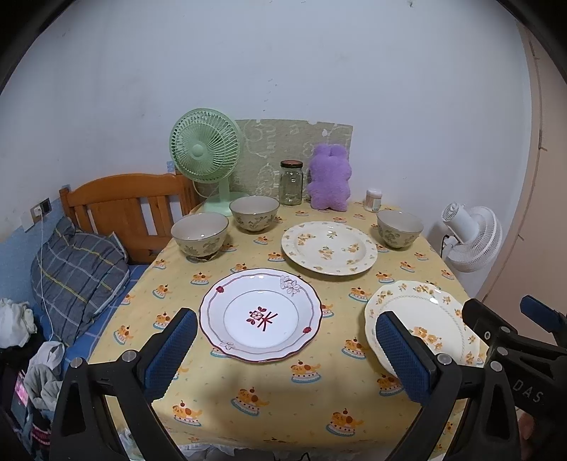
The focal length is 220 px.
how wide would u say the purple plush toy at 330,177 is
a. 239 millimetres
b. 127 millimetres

b.

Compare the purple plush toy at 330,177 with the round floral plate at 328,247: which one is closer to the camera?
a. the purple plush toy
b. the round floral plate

b.

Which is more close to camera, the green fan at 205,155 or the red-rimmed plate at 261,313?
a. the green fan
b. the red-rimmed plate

b.

